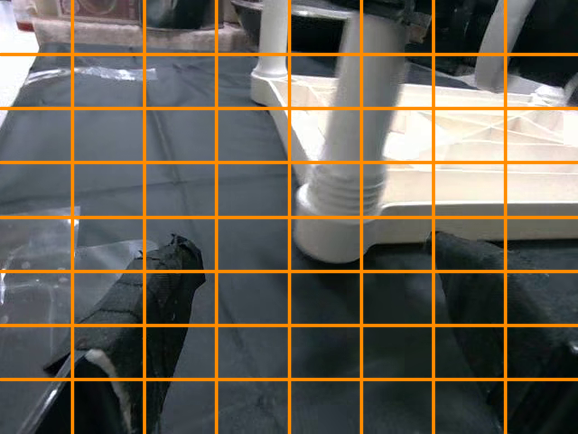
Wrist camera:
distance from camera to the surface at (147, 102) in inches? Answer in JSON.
{"result_in": 18.3}
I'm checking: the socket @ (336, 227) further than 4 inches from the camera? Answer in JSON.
{"result": true}
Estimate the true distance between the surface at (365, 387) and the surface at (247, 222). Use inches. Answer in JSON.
{"result_in": 5.6}
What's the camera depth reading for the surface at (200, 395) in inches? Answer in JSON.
{"result_in": 6.4}
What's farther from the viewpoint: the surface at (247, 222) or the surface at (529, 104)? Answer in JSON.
{"result": "surface at (529, 104)"}
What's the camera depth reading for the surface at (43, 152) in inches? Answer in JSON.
{"result_in": 13.1}
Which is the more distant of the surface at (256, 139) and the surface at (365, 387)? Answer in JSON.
{"result": "surface at (256, 139)"}
